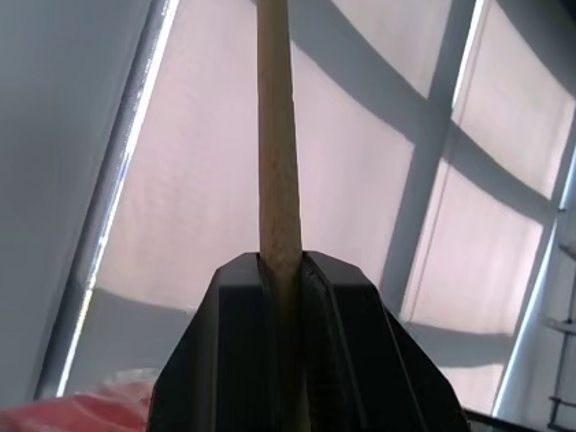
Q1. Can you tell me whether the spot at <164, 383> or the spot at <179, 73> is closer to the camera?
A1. the spot at <164, 383>

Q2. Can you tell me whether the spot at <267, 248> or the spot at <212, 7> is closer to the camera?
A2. the spot at <267, 248>

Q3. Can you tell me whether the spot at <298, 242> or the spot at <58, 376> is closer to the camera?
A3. the spot at <298, 242>

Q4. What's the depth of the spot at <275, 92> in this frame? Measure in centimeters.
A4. 10.8 centimetres

